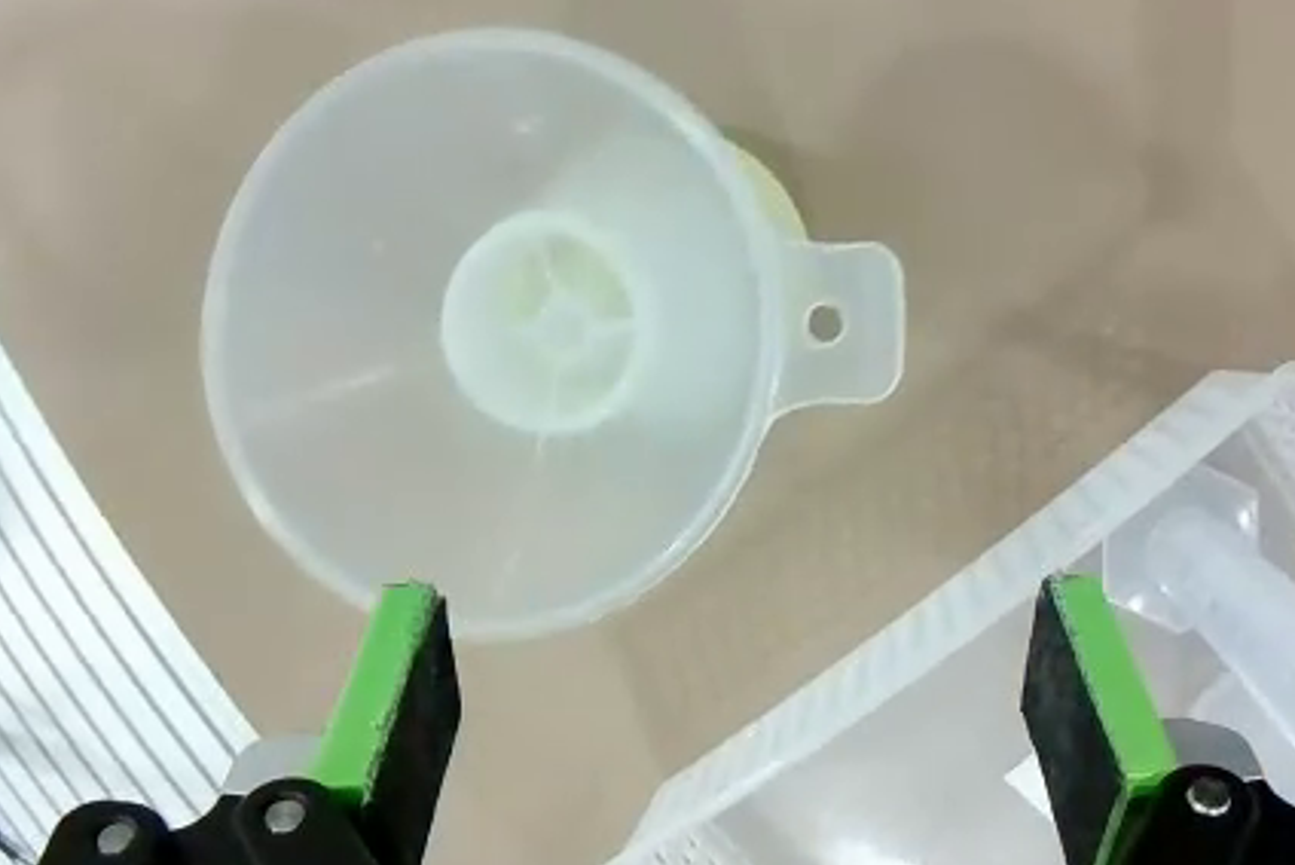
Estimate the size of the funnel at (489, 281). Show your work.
Actual size ≈ 9.6 cm
Edge pixels: (331, 88), (701, 540)
Size in the image = sqrt((701 - 331)^2 + (540 - 88)^2) = 584 px
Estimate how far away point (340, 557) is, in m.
0.183
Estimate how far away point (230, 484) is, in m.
0.422
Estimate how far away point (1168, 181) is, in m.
0.366
